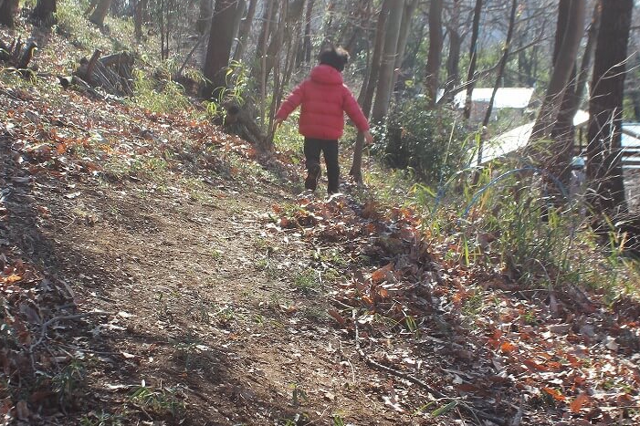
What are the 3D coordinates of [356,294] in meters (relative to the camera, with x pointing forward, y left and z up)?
(6.21, -0.28, -0.63)

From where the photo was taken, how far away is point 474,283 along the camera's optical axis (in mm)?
7095

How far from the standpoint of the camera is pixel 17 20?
16045mm

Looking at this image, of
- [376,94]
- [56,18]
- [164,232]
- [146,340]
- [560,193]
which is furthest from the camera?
[56,18]

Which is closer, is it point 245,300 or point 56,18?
point 245,300

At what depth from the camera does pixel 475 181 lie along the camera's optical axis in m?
8.46

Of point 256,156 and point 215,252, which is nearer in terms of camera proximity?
point 215,252

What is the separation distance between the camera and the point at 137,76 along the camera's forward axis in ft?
43.6

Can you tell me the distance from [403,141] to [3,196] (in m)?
9.34

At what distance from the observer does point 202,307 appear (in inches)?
210

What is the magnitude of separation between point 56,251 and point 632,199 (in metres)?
11.5

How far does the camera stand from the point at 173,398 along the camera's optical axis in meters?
4.05

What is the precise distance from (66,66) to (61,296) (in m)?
9.45

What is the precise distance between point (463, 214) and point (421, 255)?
91 centimetres

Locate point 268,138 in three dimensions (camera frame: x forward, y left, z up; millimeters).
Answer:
(11694, 758, 1107)

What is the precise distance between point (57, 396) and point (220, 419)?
0.80m

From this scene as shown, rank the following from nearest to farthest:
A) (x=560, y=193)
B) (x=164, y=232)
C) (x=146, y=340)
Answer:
(x=146, y=340) < (x=164, y=232) < (x=560, y=193)

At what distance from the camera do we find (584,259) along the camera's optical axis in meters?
8.28

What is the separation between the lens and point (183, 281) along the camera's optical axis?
5745 millimetres

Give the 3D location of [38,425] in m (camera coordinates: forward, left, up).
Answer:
(3.58, 1.27, -0.96)

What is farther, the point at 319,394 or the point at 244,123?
the point at 244,123

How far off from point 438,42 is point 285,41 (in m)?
8.85

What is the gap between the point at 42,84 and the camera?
1094 centimetres
